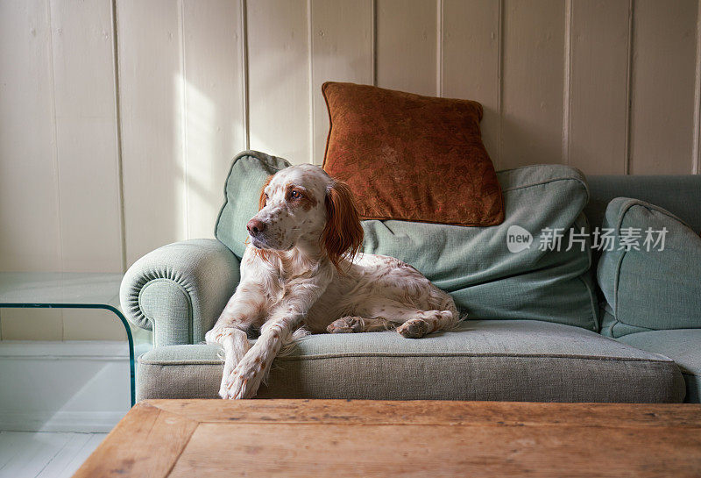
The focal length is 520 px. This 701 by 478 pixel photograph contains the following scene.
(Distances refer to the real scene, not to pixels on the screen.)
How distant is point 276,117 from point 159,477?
1.77 metres

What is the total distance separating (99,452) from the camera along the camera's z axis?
766mm

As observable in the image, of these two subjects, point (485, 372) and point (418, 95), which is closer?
point (485, 372)

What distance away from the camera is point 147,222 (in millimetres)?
2295

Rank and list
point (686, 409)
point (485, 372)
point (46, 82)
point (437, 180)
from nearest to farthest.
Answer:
point (686, 409), point (485, 372), point (437, 180), point (46, 82)

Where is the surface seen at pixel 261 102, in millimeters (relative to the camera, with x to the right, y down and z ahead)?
(-386, -593, 2254)

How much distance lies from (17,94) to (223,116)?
2.88ft

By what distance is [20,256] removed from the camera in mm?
2281

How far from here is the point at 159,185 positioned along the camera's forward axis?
2283 mm

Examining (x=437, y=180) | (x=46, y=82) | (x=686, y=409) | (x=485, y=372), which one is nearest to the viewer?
(x=686, y=409)

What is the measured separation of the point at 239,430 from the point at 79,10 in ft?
6.92

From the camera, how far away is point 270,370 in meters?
1.20

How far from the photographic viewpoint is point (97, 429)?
2078 millimetres

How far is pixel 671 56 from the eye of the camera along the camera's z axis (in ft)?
7.33

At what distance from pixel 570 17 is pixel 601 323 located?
1.31 meters

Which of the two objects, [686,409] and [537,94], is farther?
[537,94]

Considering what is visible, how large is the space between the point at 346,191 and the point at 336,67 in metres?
0.99

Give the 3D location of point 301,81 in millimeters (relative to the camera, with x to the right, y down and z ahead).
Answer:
(-210, -682, 2246)

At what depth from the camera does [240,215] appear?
185cm

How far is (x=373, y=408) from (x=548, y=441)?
287 millimetres

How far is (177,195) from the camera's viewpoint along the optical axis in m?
2.29

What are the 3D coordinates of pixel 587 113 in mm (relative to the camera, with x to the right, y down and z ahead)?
(1032, -546, 2262)

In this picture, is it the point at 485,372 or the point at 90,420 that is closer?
the point at 485,372
